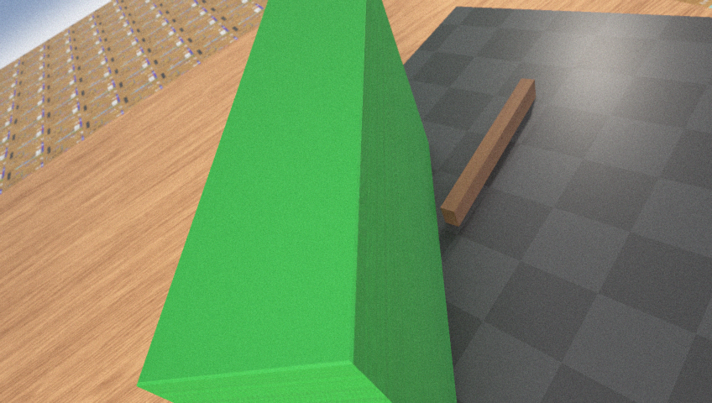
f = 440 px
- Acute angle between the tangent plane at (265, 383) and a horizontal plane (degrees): 90
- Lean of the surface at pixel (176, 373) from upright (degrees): 90
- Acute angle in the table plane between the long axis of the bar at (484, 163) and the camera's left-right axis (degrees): 54
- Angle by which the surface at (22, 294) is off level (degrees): 0
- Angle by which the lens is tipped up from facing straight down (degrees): 45
